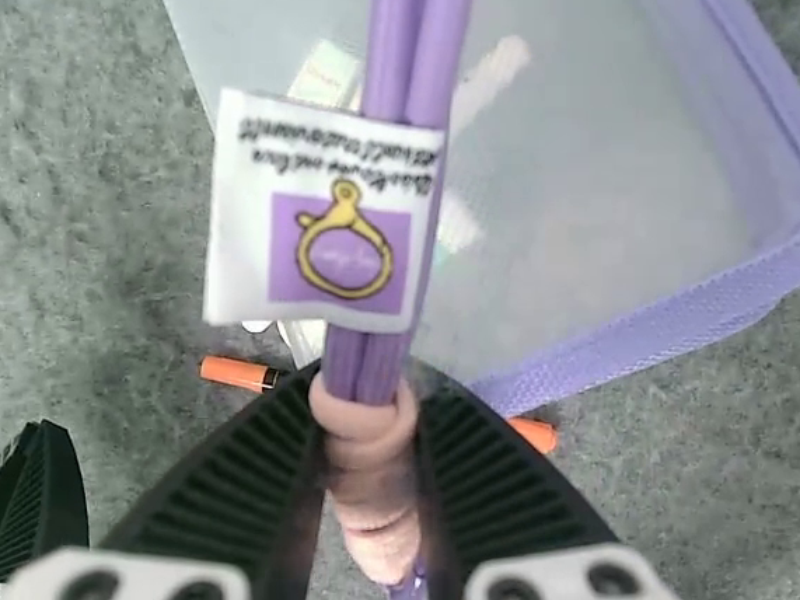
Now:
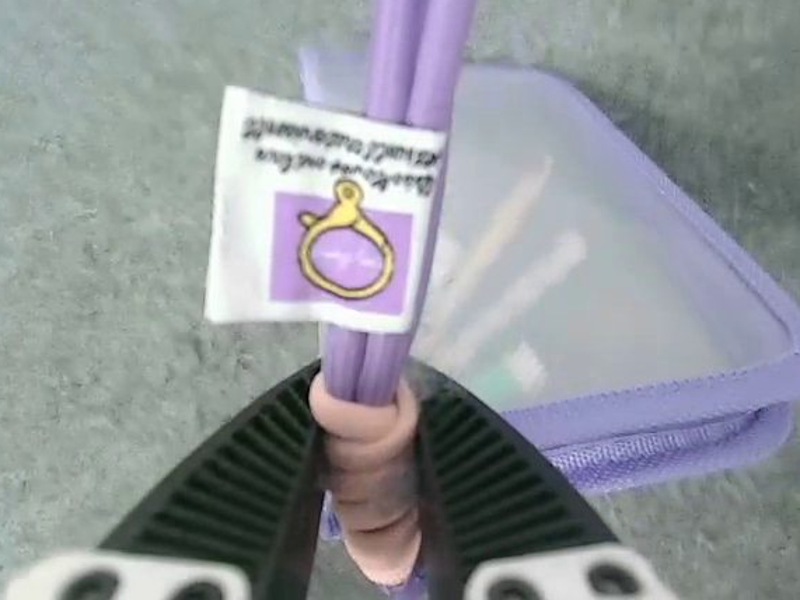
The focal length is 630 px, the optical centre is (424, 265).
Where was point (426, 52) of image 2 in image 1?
moved
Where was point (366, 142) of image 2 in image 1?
moved
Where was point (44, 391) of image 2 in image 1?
out of view
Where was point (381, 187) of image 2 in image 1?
moved
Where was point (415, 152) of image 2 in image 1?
moved
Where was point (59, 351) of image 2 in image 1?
out of view
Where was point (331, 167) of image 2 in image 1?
moved
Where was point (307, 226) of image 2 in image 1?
moved
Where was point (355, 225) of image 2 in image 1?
moved
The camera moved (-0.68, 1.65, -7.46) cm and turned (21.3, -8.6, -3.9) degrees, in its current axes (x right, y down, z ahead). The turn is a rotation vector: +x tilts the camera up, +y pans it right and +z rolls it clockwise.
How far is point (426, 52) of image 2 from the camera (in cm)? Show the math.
Same point in image 1: it moved, so can't triangulate
Estimated depth ≈ 8.5 cm
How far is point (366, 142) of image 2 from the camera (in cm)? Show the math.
Same point in image 1: it moved, so can't triangulate
Estimated depth ≈ 8.3 cm
